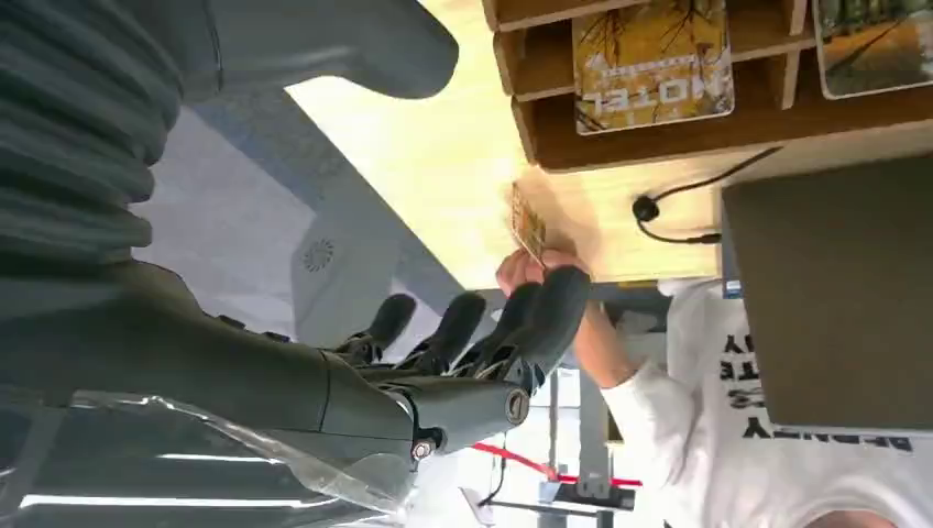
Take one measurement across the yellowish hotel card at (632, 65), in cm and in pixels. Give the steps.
Real size ≈ 5.1 cm
Endpoints: (573, 73), (729, 54)
Apparent size = √((729 − 573)² + (73 − 54)²) = 157 px
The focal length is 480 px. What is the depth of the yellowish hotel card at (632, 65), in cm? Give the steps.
Distance from the camera = focal length × real size ÷ apparent size = 480 × 5.1 ÷ 157 = 15.6 cm
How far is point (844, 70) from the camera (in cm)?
14.6
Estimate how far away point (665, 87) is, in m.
0.163
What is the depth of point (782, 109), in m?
0.168
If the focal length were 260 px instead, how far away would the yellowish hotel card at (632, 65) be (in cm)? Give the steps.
Distance from the camera = focal length × real size ÷ apparent size = 260 × 5.1 ÷ 157 = 8.4 cm
